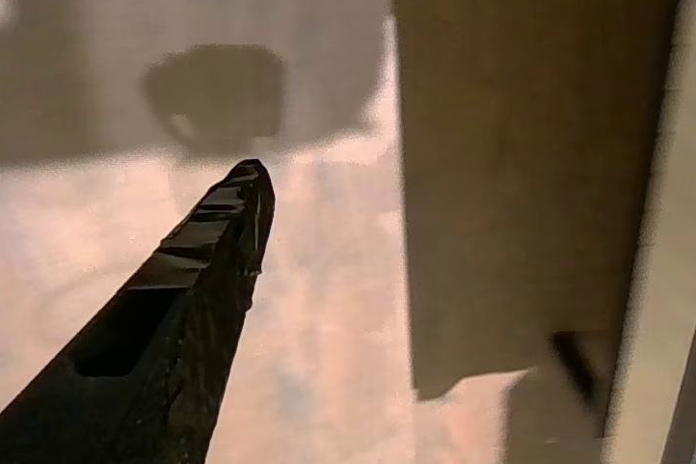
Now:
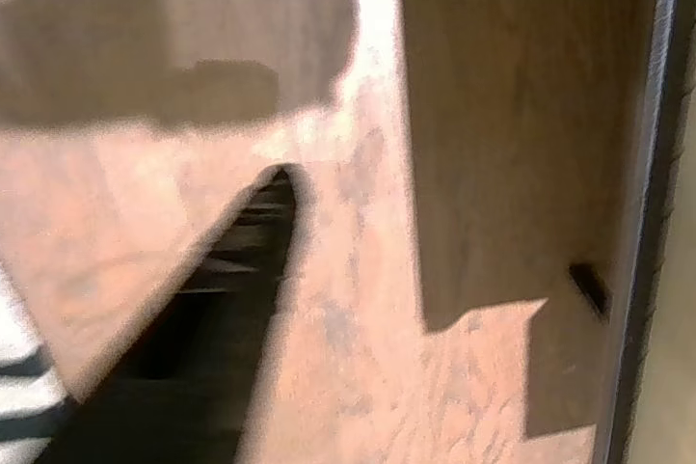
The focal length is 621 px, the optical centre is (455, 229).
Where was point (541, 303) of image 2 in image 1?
[520, 374]
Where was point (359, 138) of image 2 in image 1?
[318, 201]
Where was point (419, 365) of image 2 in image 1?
[386, 438]
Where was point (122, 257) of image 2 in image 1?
[48, 326]
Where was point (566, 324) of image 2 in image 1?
[546, 395]
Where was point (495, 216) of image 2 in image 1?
[471, 284]
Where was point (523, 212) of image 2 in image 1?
[503, 280]
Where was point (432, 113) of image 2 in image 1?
[401, 175]
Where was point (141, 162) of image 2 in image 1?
[67, 225]
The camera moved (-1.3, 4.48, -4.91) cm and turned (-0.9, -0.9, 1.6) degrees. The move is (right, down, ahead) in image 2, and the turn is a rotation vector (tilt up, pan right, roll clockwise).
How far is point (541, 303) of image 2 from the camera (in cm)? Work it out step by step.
In image 1: (520, 374)
Lens distortion: small
With the camera's turn undone = (520, 374) rotated by (0.9, 0.9, -1.6) degrees = (534, 362)
Disparity in y = 362 - 303 = 59 px
Pixels from centre = 362 - 229 = 133 px
Depth = (focal length * move down - pixels from centre * move ahead) / disparity = (621 * 4.48 - 133 * (-4.91)) / 59 = (2782.08 - (-653.03)) / 59 = 3435.11 / 59 = 58.2 cm
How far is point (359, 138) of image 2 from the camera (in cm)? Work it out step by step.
In image 1: (318, 201)
Lens distortion: small
With the camera's turn undone = (318, 201) rotated by (0.9, 0.9, -1.6) degrees = (327, 195)
Disparity in y = 195 - 138 = 57 px
Pixels from centre = 195 - 229 = -34 px
Depth = (focal length * move down - pixels from centre * move ahead) / disparity = (621 * 4.48 - (-34) * (-4.91)) / 57 = (2782.08 - 166.94) / 57 = 2615.14 / 57 = 45.9 cm
